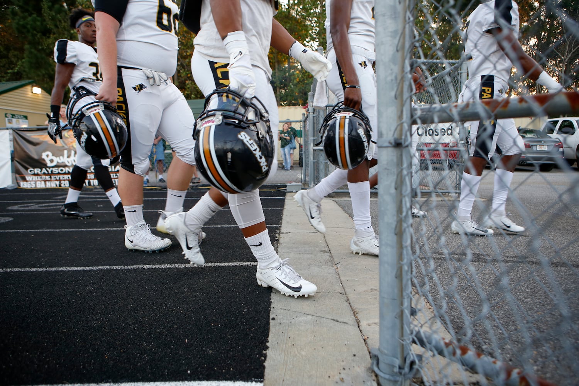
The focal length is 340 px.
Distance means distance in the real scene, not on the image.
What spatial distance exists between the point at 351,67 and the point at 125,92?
5.63 feet

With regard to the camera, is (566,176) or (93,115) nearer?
(566,176)

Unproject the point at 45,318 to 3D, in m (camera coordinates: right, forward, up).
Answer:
(-1.27, 1.77, -0.65)

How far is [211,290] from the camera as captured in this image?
207cm

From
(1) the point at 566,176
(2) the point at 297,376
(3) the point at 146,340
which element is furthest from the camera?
(3) the point at 146,340

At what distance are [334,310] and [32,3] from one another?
74.9 ft

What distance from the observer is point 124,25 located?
2.57 metres

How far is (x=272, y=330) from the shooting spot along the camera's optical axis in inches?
61.9

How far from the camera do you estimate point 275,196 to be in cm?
656

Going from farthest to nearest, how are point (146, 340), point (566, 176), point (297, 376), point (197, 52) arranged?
point (197, 52) → point (146, 340) → point (297, 376) → point (566, 176)

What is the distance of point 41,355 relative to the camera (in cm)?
144

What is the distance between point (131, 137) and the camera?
8.83ft

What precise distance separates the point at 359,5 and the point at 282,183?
6574 mm

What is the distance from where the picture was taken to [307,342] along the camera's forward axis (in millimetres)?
1473

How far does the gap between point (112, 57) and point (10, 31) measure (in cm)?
2560

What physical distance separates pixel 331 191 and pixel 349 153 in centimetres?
84

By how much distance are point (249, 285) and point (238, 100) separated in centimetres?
114

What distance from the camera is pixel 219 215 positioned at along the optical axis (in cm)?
459

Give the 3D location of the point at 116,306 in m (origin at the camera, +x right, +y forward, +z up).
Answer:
(-0.96, 1.89, -0.63)

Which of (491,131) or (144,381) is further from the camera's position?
(491,131)

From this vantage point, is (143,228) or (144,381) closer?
(144,381)

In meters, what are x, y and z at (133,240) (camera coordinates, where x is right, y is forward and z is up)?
(-1.33, 2.89, -0.41)

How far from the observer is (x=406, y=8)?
39.8 inches
